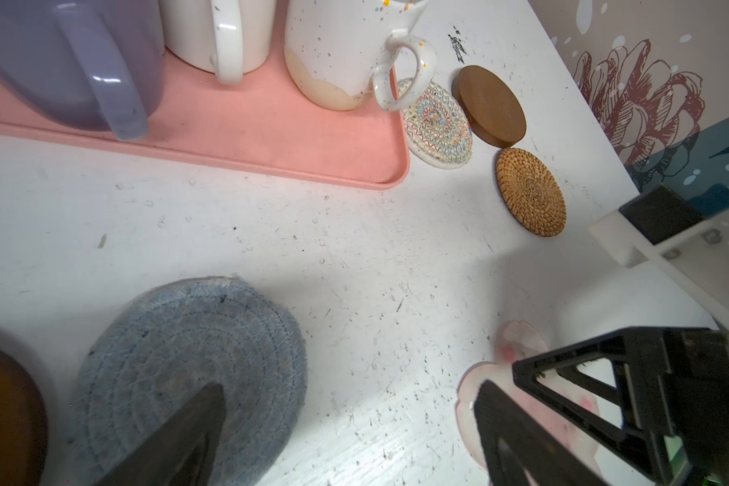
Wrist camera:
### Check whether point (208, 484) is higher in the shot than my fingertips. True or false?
False.

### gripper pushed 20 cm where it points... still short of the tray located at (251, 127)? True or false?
False.

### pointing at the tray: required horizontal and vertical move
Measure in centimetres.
left 7, up 6

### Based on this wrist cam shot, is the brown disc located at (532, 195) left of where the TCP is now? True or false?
False.

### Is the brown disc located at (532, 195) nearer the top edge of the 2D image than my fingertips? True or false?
True.

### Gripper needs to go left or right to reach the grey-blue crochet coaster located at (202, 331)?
left

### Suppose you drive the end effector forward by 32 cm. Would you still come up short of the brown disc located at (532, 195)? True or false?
False.

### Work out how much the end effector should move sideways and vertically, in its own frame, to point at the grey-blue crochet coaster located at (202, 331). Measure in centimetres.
left 8, down 2

